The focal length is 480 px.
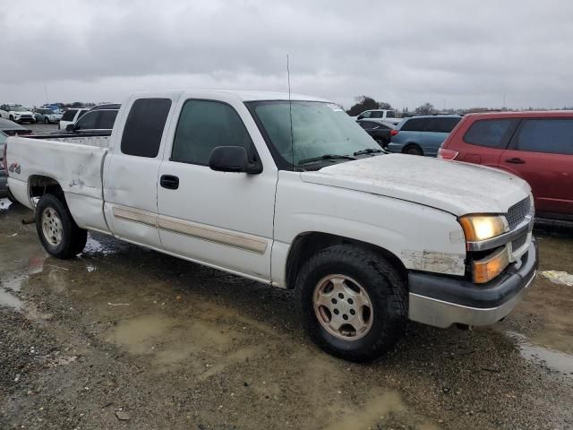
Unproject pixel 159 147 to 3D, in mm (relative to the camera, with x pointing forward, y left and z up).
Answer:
(4203, 1109, 592)

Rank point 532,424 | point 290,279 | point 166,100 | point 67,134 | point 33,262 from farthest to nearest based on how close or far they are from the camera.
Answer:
point 67,134
point 33,262
point 166,100
point 290,279
point 532,424

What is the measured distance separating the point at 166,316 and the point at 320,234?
1.60 m

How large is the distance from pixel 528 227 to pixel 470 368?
1.08 m

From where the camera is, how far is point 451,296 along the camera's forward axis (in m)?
2.78

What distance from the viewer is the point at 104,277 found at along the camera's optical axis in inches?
197

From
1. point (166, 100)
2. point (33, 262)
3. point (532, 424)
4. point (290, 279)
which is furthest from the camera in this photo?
point (33, 262)

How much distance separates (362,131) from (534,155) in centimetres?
316

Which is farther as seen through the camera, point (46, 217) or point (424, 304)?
point (46, 217)

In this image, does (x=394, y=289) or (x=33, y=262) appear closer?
(x=394, y=289)

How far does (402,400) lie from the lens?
2932 mm

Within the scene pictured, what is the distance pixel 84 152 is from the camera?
483 centimetres

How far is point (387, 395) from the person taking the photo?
2979 mm

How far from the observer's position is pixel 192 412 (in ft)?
9.22

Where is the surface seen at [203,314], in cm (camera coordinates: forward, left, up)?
(412, 71, -86)

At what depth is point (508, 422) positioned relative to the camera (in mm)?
2736

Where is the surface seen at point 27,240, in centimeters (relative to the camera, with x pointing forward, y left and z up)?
(645, 348, -34)

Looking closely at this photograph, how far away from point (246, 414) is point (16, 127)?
11.5 meters

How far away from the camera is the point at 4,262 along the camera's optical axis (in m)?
5.53

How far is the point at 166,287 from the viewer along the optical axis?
15.6ft

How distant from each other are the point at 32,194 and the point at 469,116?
6.00 metres

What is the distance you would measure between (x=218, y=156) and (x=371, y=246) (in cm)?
122
